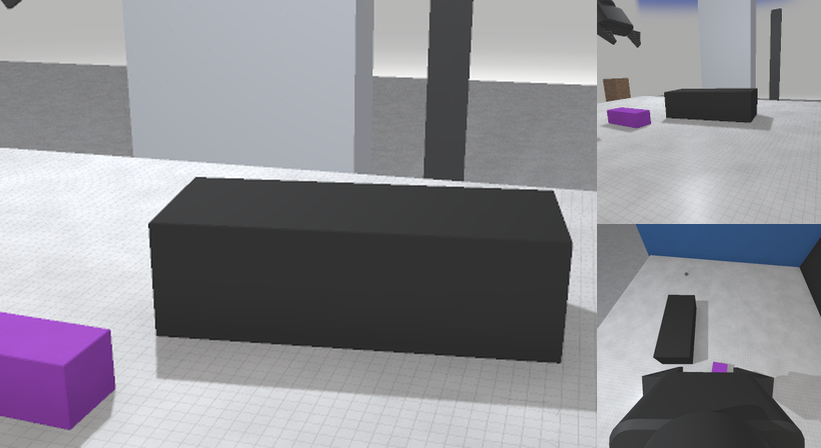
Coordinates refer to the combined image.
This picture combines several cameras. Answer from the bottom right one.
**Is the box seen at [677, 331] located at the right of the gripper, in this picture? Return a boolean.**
False

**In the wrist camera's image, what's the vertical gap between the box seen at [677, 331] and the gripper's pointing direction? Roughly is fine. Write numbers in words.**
Four centimetres up

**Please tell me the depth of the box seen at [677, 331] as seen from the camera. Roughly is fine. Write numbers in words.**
Thirty-five centimetres

